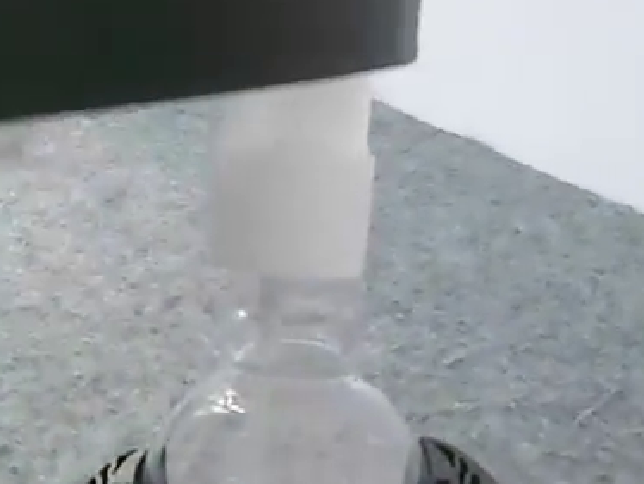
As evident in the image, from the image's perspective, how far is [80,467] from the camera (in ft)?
0.95

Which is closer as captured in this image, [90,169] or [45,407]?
[45,407]

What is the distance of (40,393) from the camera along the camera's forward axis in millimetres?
321

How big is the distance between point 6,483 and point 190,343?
0.314 feet

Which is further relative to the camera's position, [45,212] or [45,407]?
[45,212]

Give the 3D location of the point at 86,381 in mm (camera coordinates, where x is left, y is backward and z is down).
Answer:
(100, -327, 59)

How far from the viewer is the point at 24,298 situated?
0.36m

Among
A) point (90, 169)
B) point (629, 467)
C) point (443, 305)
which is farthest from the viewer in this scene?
point (90, 169)

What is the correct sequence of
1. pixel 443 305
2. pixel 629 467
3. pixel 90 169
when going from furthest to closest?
pixel 90 169
pixel 443 305
pixel 629 467

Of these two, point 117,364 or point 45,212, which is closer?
point 117,364

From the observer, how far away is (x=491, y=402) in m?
0.33

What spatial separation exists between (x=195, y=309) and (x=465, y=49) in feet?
0.87

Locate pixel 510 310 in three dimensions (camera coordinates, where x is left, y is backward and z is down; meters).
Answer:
(-0.092, -0.377, 0.034)

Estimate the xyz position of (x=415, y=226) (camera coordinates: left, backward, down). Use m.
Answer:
(-0.052, -0.429, -0.008)

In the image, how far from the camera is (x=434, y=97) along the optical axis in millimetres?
548

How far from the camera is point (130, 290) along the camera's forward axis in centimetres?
37.4

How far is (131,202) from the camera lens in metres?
0.43

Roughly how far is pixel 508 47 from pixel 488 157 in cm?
7.1

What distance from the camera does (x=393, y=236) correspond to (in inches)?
16.60

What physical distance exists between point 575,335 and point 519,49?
0.677ft

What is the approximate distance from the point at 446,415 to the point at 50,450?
0.16m

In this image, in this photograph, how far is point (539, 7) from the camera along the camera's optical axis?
47.3 cm

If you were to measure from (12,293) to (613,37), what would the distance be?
352 mm
